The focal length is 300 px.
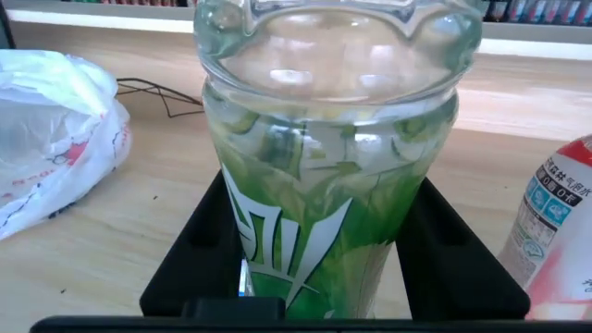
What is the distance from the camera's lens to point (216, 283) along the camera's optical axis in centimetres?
7.2

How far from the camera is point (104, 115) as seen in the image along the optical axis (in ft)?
1.351

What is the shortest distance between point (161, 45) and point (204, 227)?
25.20 inches

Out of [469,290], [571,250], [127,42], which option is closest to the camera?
[469,290]

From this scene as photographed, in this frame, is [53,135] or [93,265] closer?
[93,265]

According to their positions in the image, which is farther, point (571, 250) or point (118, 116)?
point (118, 116)

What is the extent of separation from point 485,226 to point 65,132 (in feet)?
2.070

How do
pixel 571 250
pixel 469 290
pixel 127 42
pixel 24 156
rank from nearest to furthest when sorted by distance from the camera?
pixel 469 290 → pixel 571 250 → pixel 24 156 → pixel 127 42

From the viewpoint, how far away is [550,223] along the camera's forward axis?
17.8 centimetres

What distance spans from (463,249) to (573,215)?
14.1 cm

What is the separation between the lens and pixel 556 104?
472 millimetres

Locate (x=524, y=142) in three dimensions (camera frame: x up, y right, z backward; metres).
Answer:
(0.037, 0.378, -0.501)

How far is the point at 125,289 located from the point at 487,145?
21.25 inches

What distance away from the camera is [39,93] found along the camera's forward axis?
18.08 inches

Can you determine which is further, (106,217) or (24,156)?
(24,156)

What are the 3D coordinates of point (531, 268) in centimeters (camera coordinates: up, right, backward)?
(-6.7, 15.3, -19.7)

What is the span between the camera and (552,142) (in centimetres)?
49.8

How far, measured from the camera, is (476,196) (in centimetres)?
39.8

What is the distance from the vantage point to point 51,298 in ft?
0.941

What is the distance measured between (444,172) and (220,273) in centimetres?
43.3

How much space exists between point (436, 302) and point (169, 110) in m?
0.627

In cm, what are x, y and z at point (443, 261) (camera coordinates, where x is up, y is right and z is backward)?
(-2.4, 3.7, -7.6)

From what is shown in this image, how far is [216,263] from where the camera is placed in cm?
7.8
